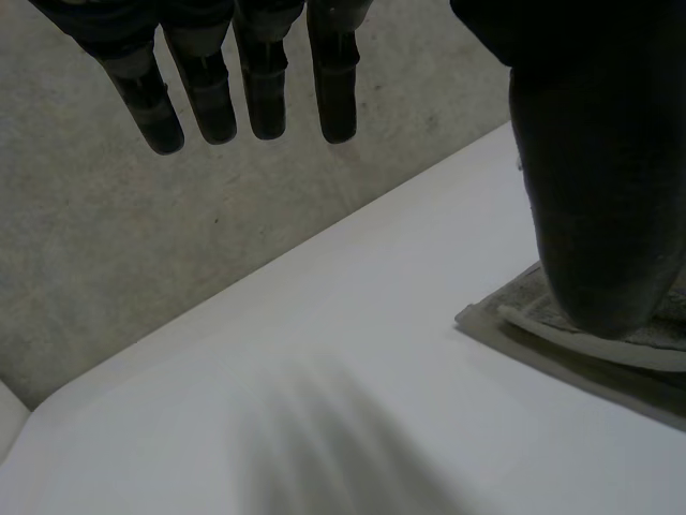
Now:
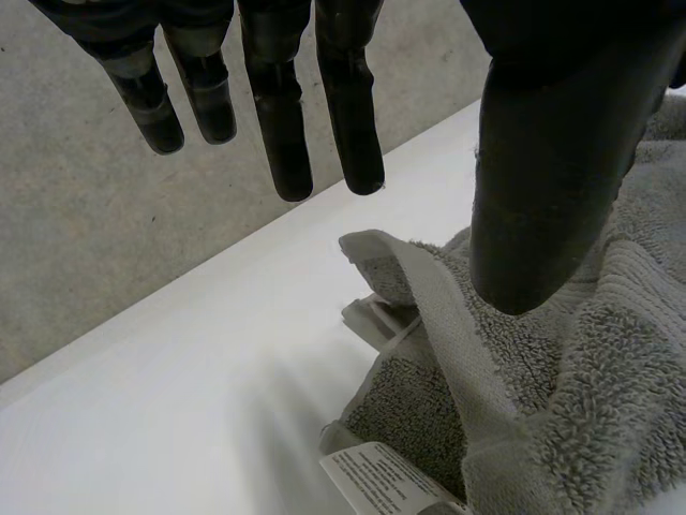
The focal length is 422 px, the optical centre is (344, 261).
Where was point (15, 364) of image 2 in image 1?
[79, 364]
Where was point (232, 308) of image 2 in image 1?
[311, 311]
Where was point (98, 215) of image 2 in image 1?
[163, 216]
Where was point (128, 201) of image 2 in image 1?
[192, 202]
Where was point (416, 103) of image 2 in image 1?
[475, 108]
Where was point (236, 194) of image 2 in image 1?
[297, 198]
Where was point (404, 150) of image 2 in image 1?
[464, 155]
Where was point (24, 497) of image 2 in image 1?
[124, 499]
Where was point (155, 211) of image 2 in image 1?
[218, 213]
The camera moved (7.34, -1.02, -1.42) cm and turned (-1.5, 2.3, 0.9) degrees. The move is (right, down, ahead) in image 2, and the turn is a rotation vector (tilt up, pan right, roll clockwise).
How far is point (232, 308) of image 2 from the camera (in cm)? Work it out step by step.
Same point in image 1: (311, 311)
Lens distortion: small
Without the rotation = (311, 311) rotated by (1.5, -2.3, -0.9) degrees = (295, 301)
Disparity in x = 295 - 232 = 63 px
Pixels from centre = 295 - 344 = -49 px
Depth = (focal length × move right - pixels from centre × move ahead) / disparity = (422 × 7.34 - (-49) × (-1.42)) / 63 = (3097.48 - 69.58) / 63 = 3027.9 / 63 = 48.1 cm
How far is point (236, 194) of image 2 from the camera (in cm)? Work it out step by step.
Same point in image 1: (297, 198)
Lens distortion: small
Without the rotation = (297, 198) rotated by (1.5, -2.3, -0.9) degrees = (278, 187)
Disparity in x = 278 - 236 = 42 px
Pixels from centre = 278 - 344 = -66 px
Depth = (focal length × move right - pixels from centre × move ahead) / disparity = (422 × 7.34 - (-66) × (-1.42)) / 42 = (3097.48 - 93.72) / 42 = 3003.76 / 42 = 71.5 cm
